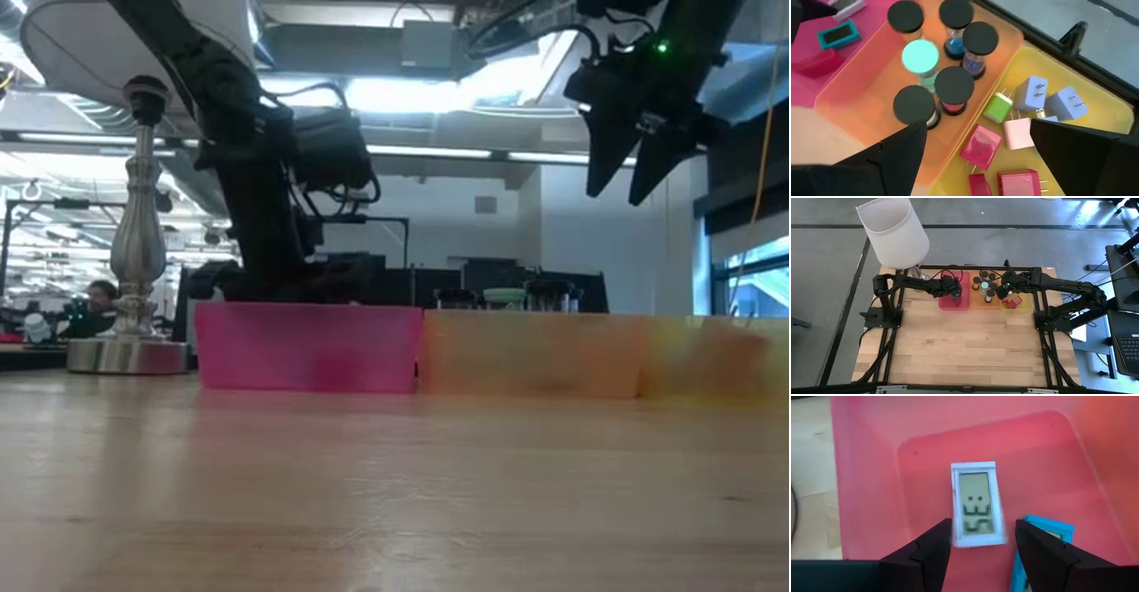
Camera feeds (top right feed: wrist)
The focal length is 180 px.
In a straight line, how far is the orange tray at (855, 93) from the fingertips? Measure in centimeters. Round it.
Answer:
25 centimeters
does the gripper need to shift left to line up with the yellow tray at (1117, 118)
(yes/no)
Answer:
No
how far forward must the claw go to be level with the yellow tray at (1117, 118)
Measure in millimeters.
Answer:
142 millimeters
